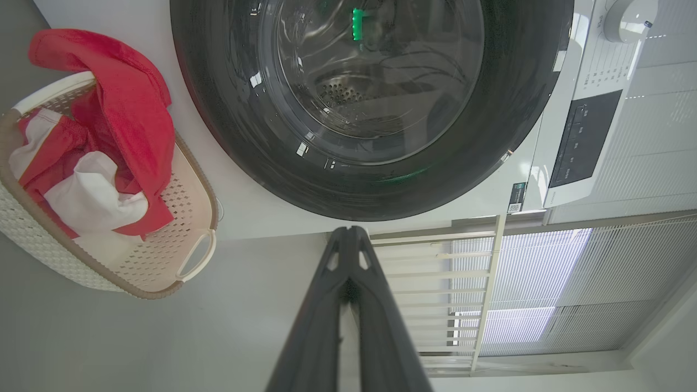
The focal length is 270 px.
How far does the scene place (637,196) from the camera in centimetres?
145.5

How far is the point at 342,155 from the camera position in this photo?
471 millimetres

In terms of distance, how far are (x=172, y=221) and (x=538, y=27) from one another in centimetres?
65.1

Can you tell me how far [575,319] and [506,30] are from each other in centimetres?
264.5

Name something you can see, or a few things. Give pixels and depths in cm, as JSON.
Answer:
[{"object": "white railing", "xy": [436, 274], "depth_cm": 189.8}]

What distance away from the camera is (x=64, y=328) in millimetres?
361

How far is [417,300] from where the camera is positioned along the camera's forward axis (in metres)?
2.082

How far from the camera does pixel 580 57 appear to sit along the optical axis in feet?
1.185

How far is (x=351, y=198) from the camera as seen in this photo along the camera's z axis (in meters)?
0.463

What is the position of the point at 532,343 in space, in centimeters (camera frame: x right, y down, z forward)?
(162.9, 130.3, 223.8)

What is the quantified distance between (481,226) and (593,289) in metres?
1.060

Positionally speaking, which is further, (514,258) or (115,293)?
(514,258)

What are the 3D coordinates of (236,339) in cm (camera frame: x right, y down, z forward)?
(-31.8, 40.9, 73.5)

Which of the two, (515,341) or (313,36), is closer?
(313,36)

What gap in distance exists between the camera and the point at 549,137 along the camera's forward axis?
42.0 centimetres

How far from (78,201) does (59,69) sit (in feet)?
0.541

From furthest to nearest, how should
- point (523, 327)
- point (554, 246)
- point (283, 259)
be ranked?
point (523, 327)
point (554, 246)
point (283, 259)

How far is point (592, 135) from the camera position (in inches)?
16.60
